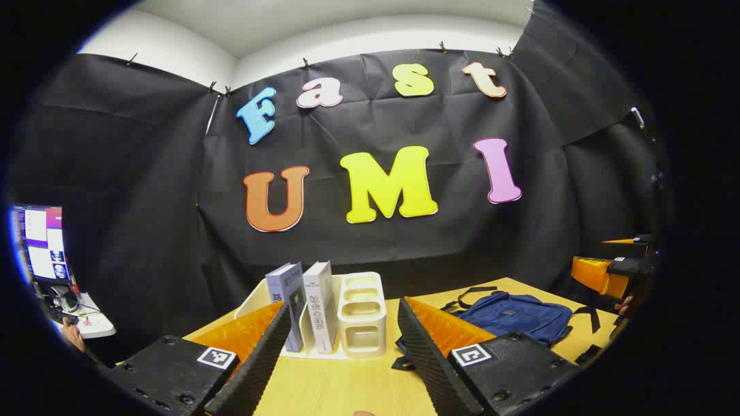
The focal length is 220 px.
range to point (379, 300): 42.3 cm.
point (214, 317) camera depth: 69.7 cm.
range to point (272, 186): 81.5 cm.
